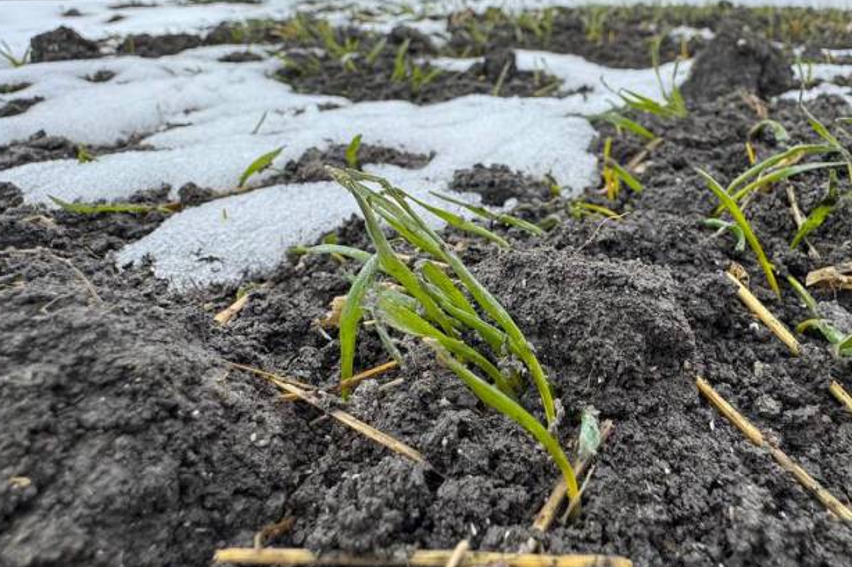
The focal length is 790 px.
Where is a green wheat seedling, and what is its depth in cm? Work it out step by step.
Position in the image: (447, 308)
Edge pixels: (335, 169), (577, 490)
Apparent size = √((577 − 335)² + (490 − 169)²) = 402 px
Physical size ≈ 11.8 cm
Depth = focal length × physical size ÷ apparent size = 790 × 11.8 ÷ 402 = 23.2 cm
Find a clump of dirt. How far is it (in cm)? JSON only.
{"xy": [60, 448], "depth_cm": 19.3}
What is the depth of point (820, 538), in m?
0.201
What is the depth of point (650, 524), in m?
0.202
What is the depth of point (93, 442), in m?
0.196
